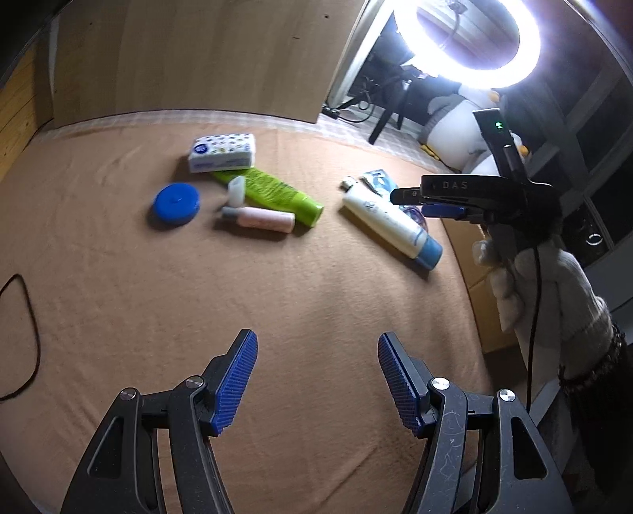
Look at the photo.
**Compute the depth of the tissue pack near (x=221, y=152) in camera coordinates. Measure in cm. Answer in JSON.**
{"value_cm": 23.1}

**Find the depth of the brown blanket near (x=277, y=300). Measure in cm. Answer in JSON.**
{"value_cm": 21.6}

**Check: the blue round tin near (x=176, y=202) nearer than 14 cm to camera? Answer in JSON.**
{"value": false}

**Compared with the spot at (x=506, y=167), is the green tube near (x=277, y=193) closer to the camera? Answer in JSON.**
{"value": false}

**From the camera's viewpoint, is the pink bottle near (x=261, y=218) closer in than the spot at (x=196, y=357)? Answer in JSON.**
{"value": false}

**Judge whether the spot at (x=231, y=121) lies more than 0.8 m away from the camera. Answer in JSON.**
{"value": false}

